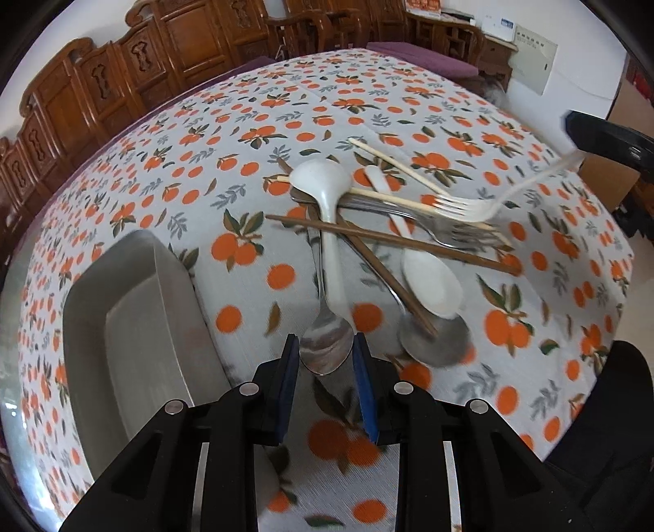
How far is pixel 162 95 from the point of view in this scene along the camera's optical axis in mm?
717

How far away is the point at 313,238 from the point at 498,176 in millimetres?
219

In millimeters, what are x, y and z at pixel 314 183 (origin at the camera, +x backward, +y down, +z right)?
(-189, -75, -10)

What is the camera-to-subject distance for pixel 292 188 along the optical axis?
0.218 m

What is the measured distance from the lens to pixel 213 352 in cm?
15.3

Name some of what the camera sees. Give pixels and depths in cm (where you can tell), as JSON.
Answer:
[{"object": "white ladle", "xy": [322, 175], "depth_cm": 19.1}, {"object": "white soup spoon", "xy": [433, 282], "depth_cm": 15.8}, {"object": "steel rectangular tray", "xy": [135, 310], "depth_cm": 17.4}, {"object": "metal fork", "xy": [449, 233], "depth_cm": 18.5}, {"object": "metal spoon", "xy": [327, 351]}]

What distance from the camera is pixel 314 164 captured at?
196 millimetres

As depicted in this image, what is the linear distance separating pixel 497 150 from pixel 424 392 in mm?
323

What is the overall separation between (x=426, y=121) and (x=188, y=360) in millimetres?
358

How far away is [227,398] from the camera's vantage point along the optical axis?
0.233 ft

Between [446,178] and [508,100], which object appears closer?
[446,178]

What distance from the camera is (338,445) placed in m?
0.128

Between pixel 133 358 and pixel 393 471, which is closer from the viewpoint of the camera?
pixel 393 471

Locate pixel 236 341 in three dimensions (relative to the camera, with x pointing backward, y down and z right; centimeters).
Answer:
(-16.2, 4.3, -6.2)

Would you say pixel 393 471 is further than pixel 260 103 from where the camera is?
No

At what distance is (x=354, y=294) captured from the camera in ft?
0.558

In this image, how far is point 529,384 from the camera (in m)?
0.127

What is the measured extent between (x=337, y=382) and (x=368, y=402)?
0.233ft
